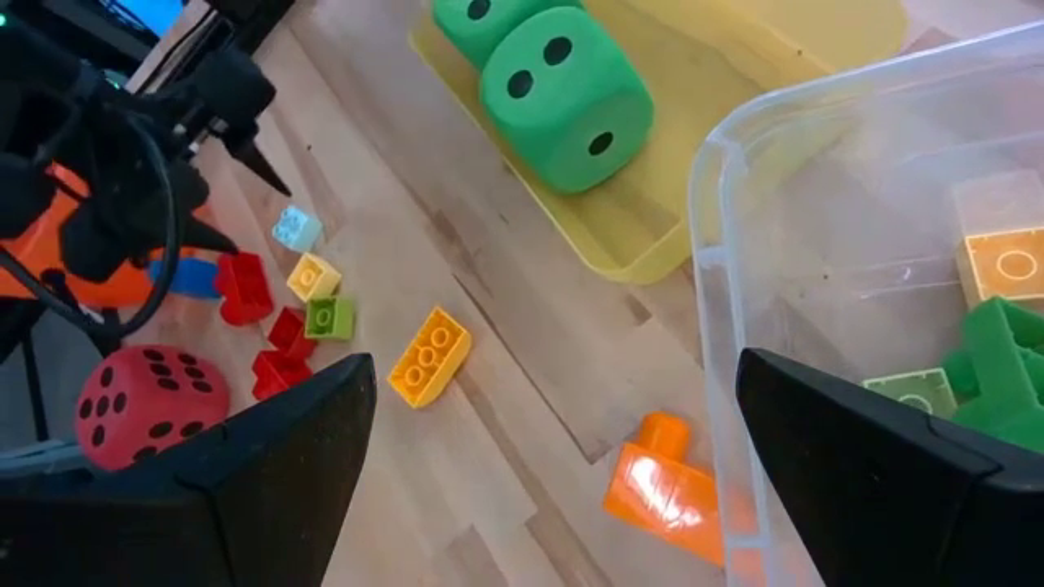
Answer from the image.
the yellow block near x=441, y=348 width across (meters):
0.038
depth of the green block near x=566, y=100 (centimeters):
28.5
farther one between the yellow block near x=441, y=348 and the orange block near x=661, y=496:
yellow block
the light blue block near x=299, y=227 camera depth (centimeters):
45.3
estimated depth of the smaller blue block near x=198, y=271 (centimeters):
49.0
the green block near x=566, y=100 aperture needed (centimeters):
7.6
